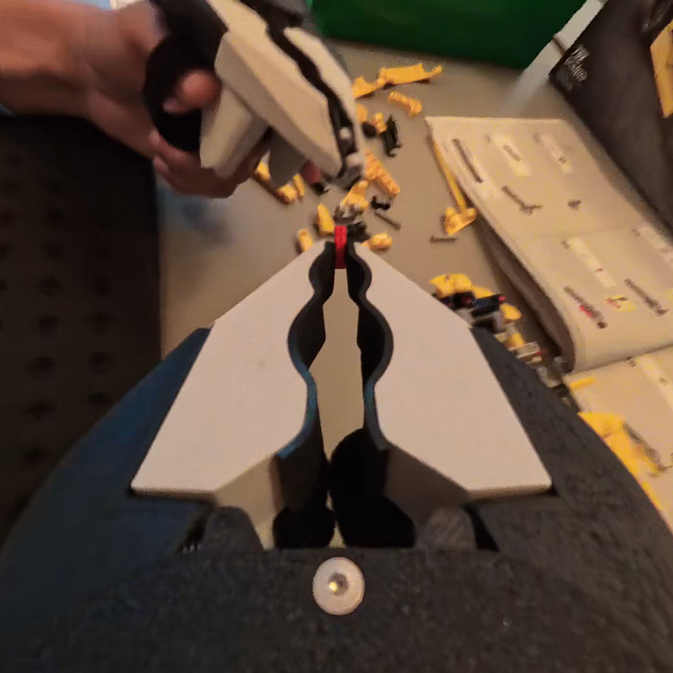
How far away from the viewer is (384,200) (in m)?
0.328

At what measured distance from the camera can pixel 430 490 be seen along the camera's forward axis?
0.069 m

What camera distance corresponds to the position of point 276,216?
30.3 centimetres

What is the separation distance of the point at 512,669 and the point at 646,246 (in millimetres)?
450

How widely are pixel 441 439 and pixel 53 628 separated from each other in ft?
0.180

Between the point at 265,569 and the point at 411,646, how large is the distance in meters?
0.018

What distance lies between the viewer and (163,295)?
0.849 ft

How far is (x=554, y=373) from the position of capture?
315 millimetres

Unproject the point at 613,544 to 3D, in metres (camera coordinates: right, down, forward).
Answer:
(0.037, 0.027, 0.060)

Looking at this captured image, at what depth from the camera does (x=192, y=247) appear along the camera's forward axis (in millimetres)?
276

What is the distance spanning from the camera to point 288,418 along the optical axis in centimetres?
7.7

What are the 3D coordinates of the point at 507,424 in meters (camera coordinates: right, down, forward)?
(0.030, 0.014, 0.075)

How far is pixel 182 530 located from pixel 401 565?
3.0 centimetres

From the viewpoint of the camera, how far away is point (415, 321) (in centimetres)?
9.7

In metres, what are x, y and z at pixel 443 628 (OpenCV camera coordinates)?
(0.012, 0.031, 0.050)

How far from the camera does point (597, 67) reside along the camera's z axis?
0.436 meters
